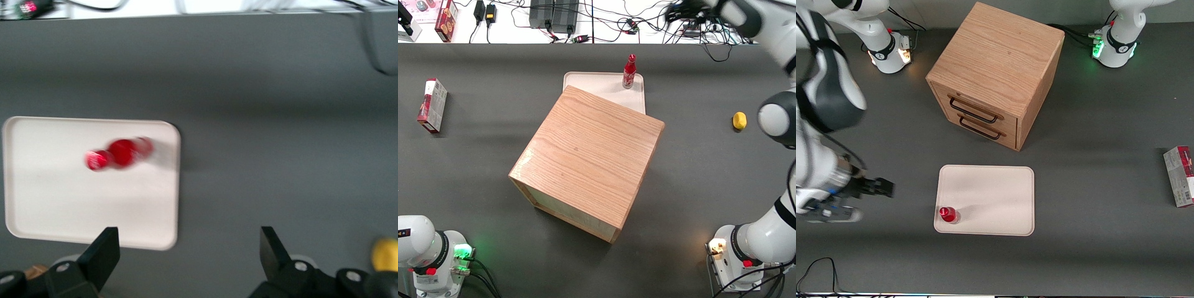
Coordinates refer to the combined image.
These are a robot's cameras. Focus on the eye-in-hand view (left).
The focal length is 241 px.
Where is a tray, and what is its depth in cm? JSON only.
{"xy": [61, 205], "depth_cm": 52.1}
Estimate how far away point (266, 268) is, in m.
0.12
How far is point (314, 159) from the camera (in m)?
0.47
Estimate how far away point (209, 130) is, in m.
0.49
